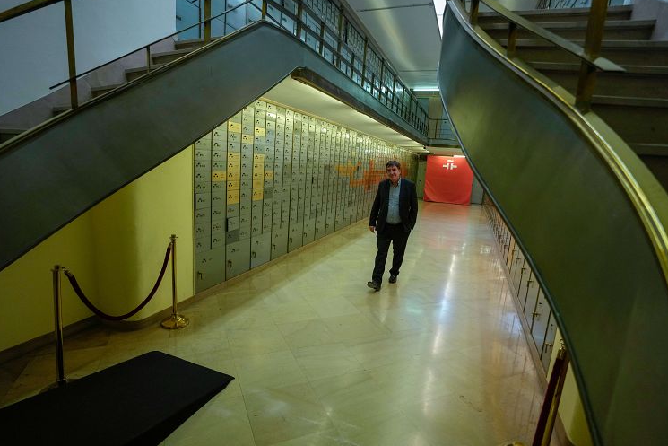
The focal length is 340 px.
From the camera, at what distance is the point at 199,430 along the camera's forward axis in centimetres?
202

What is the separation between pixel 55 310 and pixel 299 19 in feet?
10.5

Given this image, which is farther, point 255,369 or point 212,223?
point 212,223

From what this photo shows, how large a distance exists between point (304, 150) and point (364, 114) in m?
1.19

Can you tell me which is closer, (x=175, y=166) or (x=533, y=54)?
(x=533, y=54)

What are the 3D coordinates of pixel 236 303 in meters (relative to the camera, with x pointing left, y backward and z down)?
(1.10, -3.83, 0.91)

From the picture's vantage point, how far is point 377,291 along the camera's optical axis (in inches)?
174

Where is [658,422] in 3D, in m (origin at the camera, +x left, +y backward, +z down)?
(-0.57, -0.59, 0.35)

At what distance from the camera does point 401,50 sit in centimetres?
1130

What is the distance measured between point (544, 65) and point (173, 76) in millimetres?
2024

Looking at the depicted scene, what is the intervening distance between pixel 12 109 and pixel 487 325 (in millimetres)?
4669

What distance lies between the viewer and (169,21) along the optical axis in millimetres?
4053

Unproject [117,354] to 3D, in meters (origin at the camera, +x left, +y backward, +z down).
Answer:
(1.74, -2.75, 1.07)

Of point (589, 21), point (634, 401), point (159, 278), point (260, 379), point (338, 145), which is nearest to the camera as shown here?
point (634, 401)

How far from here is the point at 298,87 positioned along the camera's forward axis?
12.9 ft

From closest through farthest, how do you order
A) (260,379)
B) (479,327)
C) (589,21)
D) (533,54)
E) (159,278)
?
(589,21)
(533,54)
(260,379)
(159,278)
(479,327)

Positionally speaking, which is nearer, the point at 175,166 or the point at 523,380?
the point at 523,380

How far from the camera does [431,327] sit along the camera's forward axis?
137 inches

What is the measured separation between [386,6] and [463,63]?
762 cm

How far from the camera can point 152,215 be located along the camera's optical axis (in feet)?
10.4

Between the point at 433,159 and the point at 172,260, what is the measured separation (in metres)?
15.7

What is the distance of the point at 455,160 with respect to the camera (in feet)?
53.8

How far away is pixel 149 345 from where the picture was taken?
115 inches
